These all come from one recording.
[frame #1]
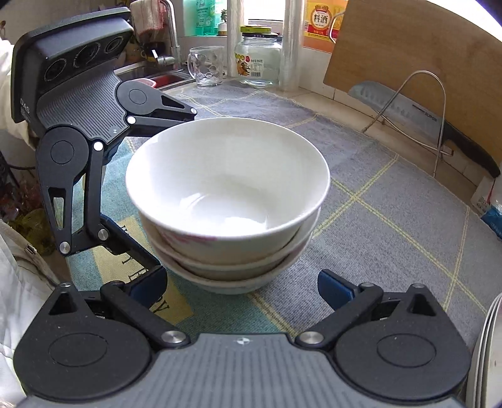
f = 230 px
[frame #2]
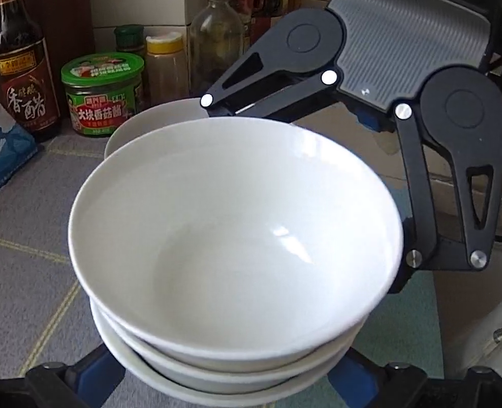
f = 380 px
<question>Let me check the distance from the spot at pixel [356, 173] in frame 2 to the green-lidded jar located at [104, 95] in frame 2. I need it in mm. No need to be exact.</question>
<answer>The distance is about 352 millimeters.</answer>
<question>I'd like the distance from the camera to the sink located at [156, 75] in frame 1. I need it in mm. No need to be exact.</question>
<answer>That's 646 millimeters.</answer>
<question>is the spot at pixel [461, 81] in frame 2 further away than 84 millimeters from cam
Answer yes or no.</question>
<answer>yes</answer>
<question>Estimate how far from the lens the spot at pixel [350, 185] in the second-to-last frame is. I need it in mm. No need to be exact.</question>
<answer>Roughly 248 millimeters from the viewpoint.</answer>
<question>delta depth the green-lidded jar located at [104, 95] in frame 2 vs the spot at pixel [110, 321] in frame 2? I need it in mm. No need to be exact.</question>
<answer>Roughly 305 millimeters.</answer>
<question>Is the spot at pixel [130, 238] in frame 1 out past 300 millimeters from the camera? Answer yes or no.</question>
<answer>no</answer>
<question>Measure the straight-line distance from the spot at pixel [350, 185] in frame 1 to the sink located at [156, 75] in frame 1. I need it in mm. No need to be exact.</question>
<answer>I'd say 717 millimeters.</answer>
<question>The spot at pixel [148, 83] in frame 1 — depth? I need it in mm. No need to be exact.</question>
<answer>561 millimeters.</answer>
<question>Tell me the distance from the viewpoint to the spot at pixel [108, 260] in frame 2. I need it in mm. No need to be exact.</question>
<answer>Approximately 122 millimeters.</answer>
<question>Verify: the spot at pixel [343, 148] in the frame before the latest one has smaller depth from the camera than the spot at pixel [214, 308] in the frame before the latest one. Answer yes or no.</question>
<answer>no</answer>
